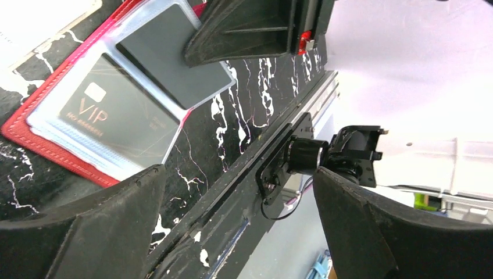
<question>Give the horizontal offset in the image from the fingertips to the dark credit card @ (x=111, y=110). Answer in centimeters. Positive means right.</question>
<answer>-8.9</answer>
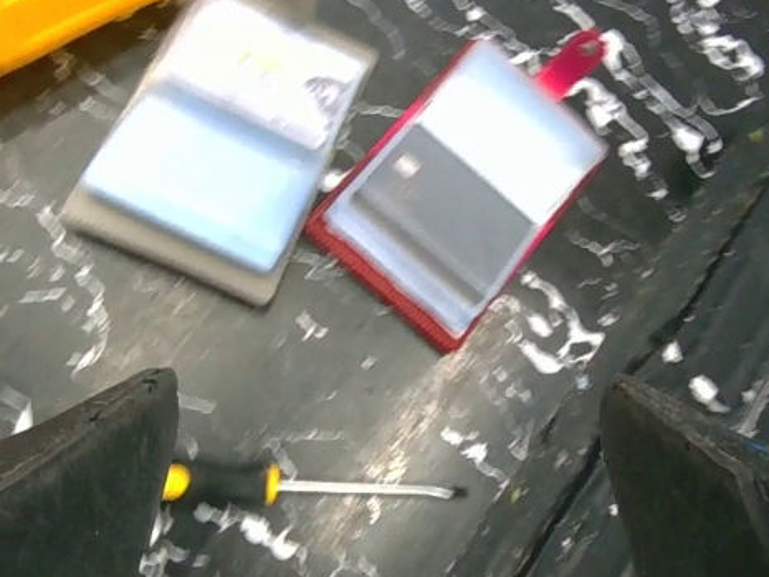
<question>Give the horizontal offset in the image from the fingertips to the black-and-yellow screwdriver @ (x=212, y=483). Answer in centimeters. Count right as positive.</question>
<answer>-8.0</answer>
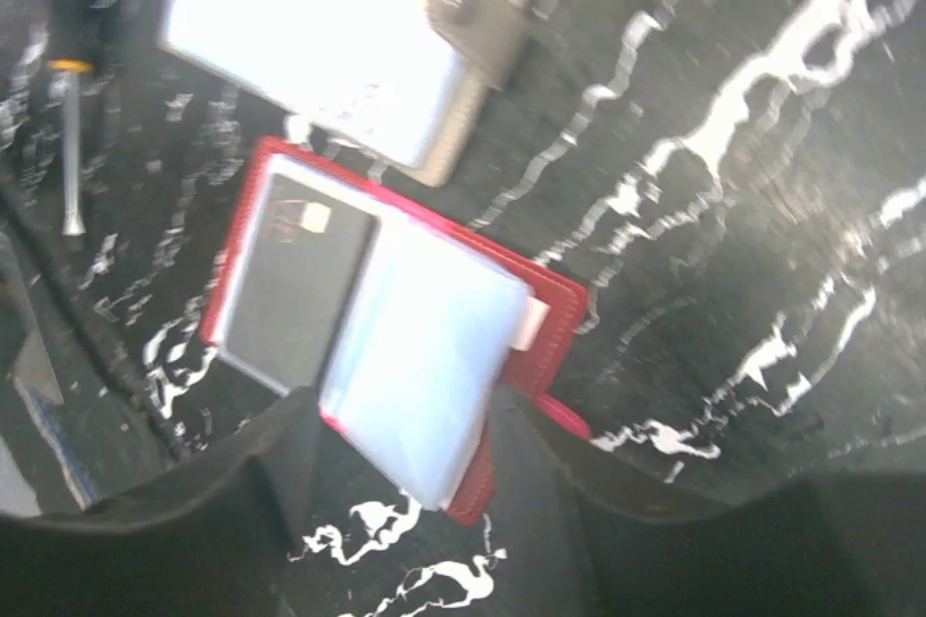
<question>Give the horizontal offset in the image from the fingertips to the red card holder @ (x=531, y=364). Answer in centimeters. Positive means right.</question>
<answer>5.1</answer>
